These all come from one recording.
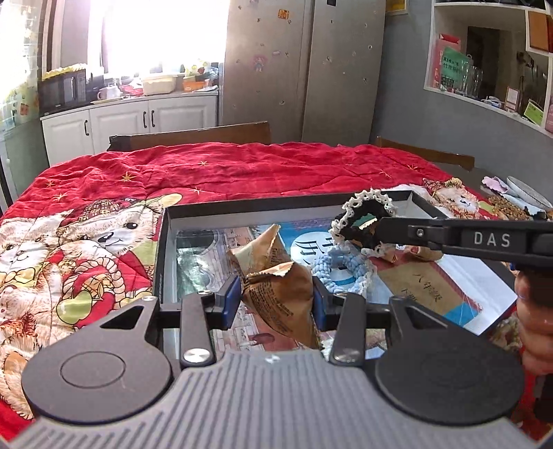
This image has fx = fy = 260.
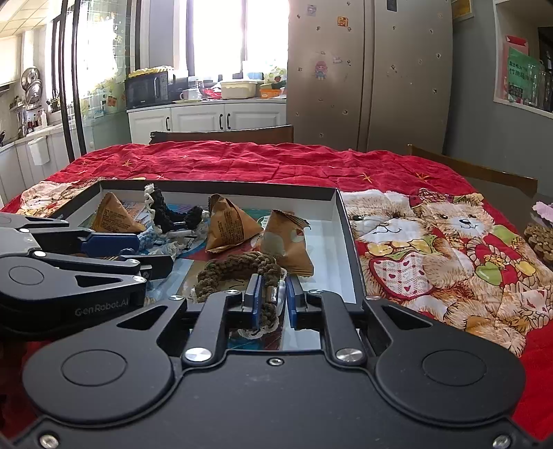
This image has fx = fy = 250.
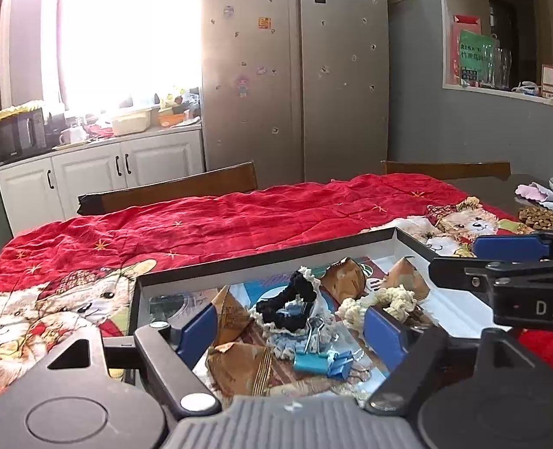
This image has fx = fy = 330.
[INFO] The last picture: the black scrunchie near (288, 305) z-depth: 11.4 inches.
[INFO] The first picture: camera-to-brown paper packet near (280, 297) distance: 4.8 inches.
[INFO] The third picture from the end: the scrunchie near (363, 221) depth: 8.0 inches.
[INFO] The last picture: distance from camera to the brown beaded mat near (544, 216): 20.0 inches.
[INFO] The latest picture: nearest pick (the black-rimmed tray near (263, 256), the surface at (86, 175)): The black-rimmed tray near (263, 256).
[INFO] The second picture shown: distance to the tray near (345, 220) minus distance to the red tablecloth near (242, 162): -8.8 inches.
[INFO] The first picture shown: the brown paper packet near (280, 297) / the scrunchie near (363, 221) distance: 4.5 inches.
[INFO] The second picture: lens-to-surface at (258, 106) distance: 64.0 inches.
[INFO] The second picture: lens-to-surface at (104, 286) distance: 3.8 inches.
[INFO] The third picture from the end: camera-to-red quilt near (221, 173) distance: 15.7 inches.
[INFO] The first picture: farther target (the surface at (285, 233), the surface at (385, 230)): The surface at (285, 233).
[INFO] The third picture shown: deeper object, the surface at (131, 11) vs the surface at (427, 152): The surface at (131, 11).
